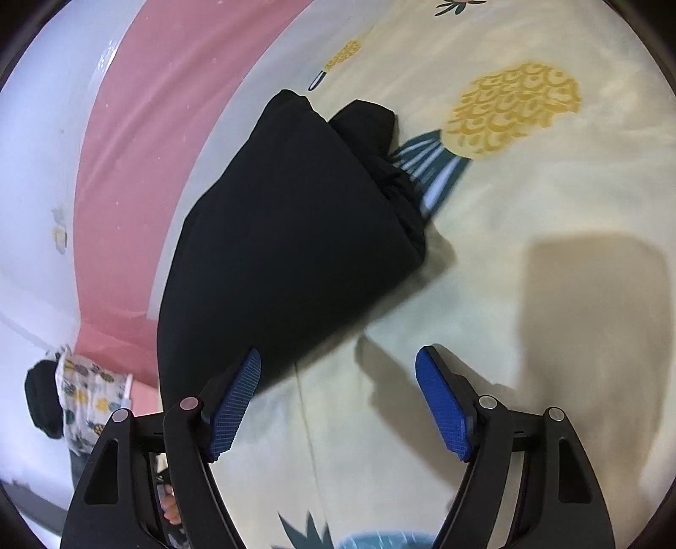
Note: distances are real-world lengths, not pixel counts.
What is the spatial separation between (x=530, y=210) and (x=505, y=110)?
0.09m

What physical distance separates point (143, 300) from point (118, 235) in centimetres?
37.9

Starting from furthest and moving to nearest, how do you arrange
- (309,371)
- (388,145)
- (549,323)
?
1. (388,145)
2. (309,371)
3. (549,323)

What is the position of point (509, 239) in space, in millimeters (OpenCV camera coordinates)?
(77, -19, 95)

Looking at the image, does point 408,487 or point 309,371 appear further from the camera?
point 309,371

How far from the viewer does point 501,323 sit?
0.288ft

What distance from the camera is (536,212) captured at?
0.282 ft

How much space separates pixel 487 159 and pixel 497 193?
28 millimetres

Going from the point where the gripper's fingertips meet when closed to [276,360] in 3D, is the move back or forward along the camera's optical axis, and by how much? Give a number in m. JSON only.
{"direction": "forward", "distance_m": 0.038}

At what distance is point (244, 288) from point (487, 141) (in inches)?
6.97

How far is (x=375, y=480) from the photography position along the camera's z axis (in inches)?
3.97

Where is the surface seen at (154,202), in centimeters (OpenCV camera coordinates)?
(-61.9, -27.5, 69.5)

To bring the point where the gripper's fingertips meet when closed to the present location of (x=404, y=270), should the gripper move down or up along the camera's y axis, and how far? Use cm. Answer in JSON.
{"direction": "up", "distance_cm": 4.3}

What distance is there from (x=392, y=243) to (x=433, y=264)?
0.083ft

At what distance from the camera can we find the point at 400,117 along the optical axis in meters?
0.21

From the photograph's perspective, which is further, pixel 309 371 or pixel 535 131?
pixel 309 371

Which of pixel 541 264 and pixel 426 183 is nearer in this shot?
pixel 541 264

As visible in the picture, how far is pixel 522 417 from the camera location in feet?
0.20

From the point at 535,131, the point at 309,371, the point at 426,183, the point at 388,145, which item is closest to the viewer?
the point at 535,131

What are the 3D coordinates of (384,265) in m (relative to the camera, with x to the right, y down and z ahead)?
(0.024, -0.009, 0.128)

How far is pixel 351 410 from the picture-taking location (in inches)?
5.25

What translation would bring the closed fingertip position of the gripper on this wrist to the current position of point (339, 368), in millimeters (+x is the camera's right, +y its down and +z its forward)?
(1, 16, 24)

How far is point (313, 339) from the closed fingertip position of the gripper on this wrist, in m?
0.04

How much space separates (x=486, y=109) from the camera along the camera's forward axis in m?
0.13

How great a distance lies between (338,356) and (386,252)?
0.240ft

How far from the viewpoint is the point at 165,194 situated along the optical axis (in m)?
0.69

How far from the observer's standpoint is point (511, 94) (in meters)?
0.11
